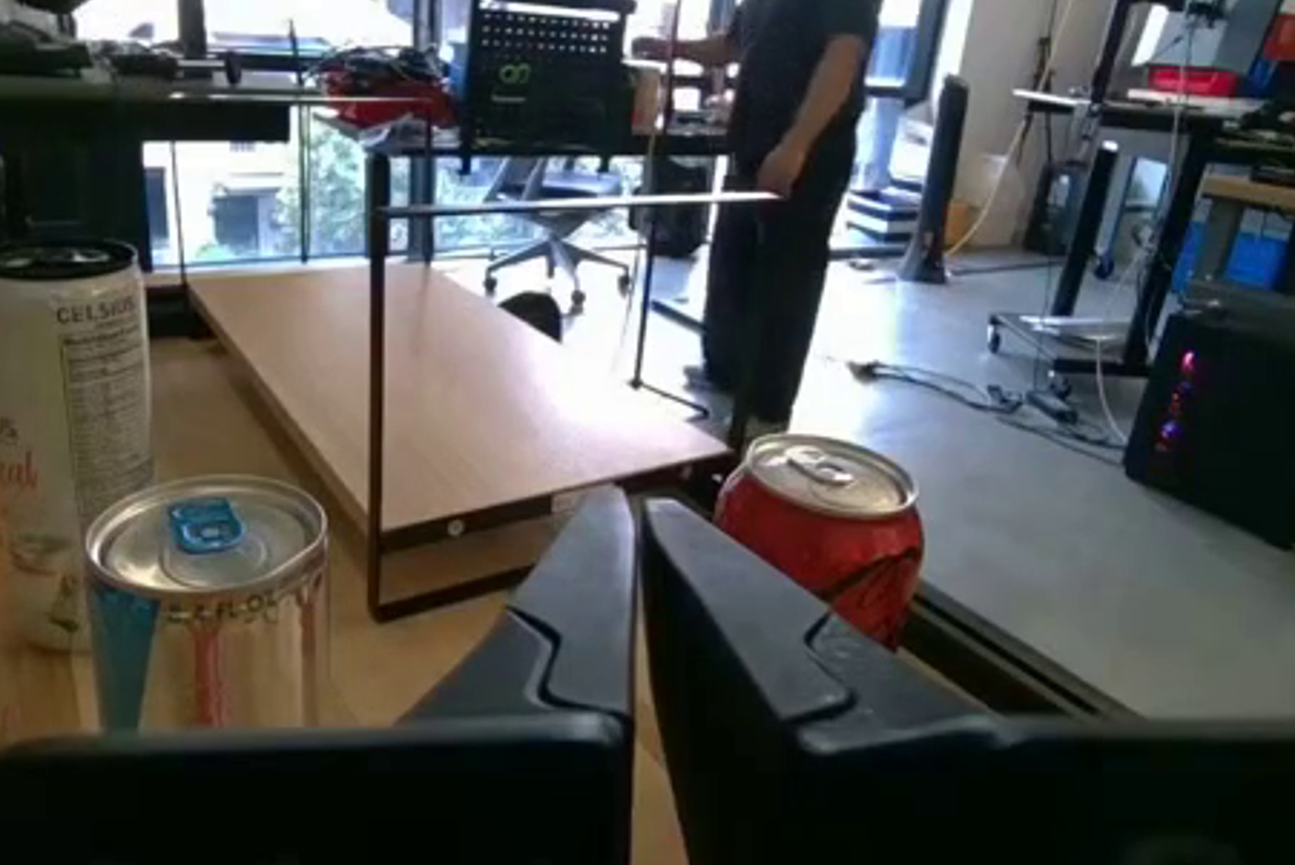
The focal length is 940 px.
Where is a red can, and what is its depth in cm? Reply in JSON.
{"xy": [816, 504], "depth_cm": 27.0}
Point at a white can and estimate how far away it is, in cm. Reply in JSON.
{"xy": [55, 288], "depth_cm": 31.3}
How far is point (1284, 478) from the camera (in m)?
2.345
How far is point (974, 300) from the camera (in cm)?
443.2
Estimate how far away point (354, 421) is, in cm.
48.8
